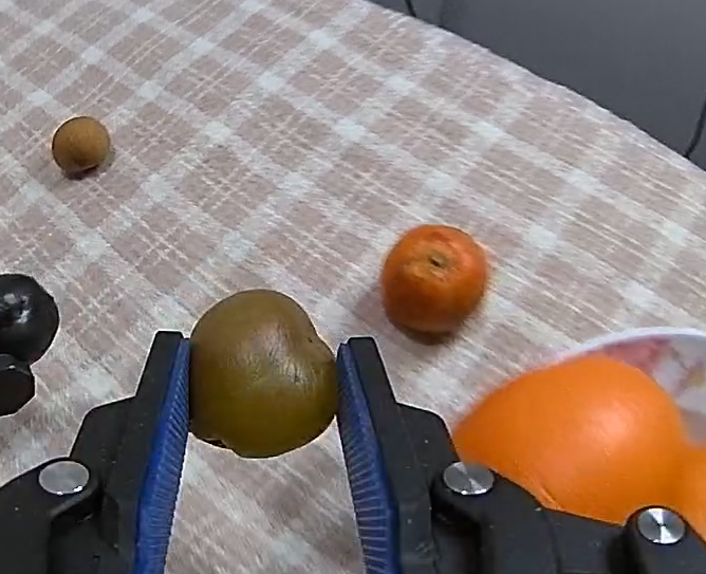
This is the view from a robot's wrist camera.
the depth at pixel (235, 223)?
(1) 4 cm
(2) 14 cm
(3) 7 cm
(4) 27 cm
4
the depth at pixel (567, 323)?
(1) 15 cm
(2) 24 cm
2
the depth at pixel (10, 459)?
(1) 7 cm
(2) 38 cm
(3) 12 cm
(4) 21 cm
4
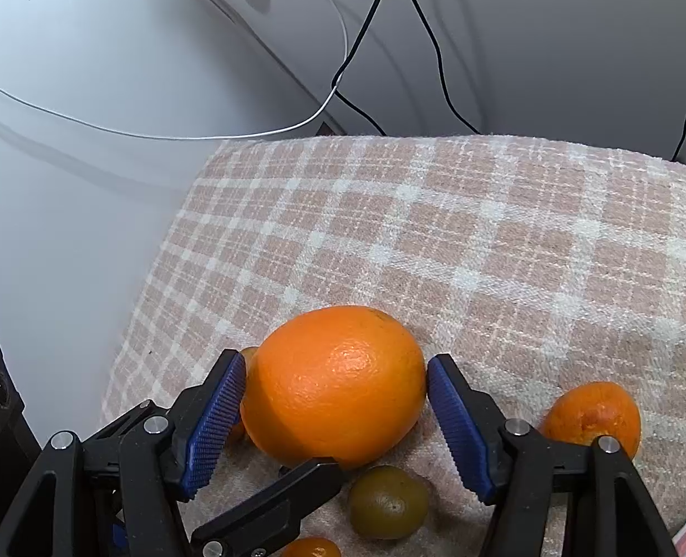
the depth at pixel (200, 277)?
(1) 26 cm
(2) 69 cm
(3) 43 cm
1
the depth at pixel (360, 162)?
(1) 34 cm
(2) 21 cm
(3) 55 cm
2
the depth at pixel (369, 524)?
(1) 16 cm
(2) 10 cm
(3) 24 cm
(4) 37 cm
2
